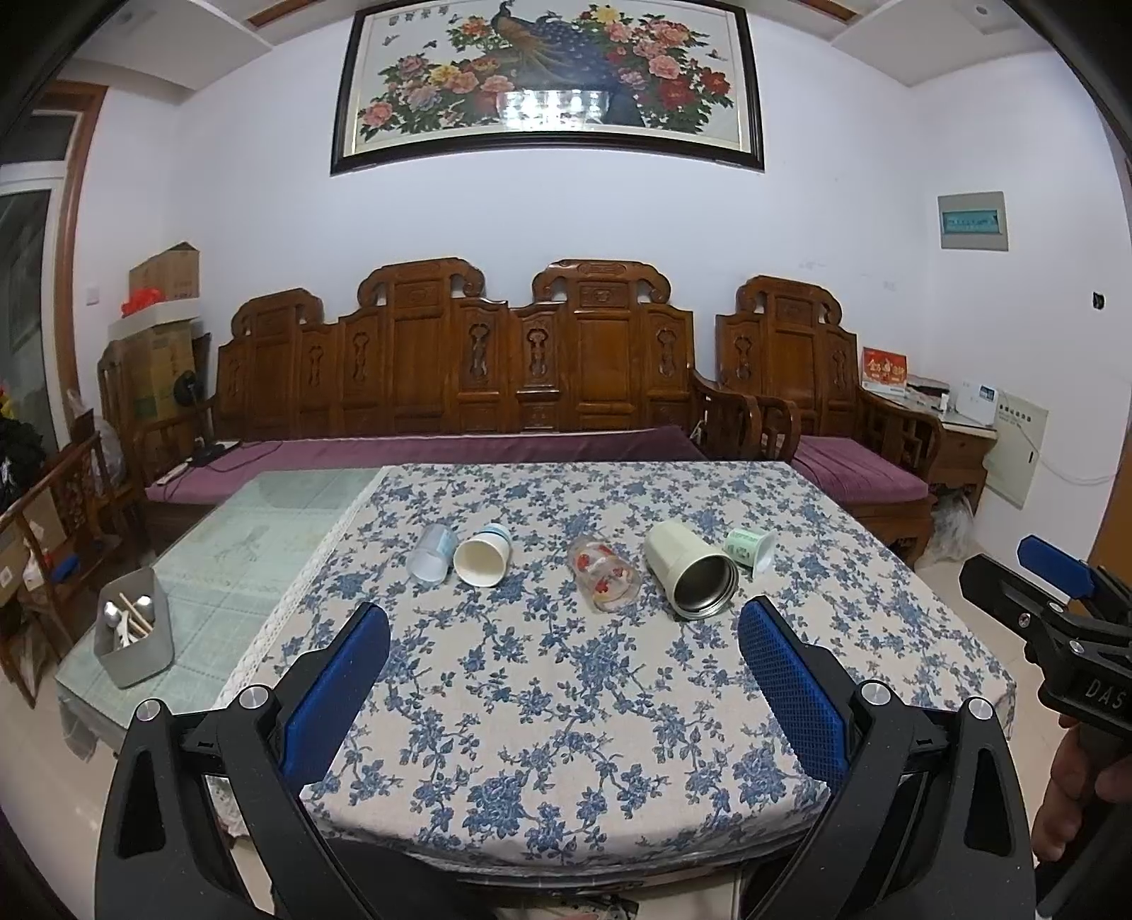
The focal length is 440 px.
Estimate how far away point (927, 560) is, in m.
1.259
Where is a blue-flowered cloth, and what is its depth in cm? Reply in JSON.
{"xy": [528, 736], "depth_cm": 35.4}
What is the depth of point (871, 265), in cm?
147.6
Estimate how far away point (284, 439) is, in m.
1.584
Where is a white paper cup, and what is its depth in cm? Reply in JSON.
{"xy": [481, 560], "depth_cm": 56.6}
